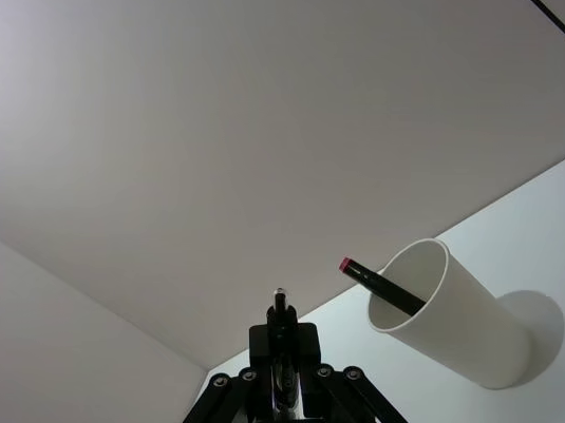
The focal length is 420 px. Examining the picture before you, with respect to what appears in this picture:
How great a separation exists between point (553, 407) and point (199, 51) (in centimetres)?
46.8

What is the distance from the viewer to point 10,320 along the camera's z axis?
0.801 metres

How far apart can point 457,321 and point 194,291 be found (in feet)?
1.978

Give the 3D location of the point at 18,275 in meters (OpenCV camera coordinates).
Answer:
(-0.550, 0.134, 0.847)

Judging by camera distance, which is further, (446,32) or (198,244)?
(198,244)

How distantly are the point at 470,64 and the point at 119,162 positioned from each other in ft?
1.605

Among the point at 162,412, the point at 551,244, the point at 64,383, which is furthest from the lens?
the point at 162,412

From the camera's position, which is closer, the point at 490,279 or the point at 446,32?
the point at 446,32

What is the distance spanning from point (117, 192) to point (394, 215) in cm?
43.6

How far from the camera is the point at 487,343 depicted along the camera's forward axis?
1.013ft

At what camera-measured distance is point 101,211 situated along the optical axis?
2.362 feet

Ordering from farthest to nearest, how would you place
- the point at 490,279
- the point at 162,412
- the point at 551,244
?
1. the point at 162,412
2. the point at 490,279
3. the point at 551,244

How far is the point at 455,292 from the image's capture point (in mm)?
296

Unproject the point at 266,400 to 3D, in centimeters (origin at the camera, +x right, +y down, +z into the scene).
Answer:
(-0.6, 6.6, 14.5)

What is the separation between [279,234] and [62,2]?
410 millimetres

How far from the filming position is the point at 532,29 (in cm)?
36.5

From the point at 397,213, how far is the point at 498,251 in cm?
14.0

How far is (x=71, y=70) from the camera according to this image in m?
0.536

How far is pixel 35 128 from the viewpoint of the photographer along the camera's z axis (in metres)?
0.624

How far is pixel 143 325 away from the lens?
0.996 m

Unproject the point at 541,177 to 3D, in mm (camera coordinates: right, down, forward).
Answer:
(276, -36, 447)

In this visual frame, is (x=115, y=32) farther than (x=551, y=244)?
Yes

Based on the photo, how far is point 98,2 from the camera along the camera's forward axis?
46.4 centimetres
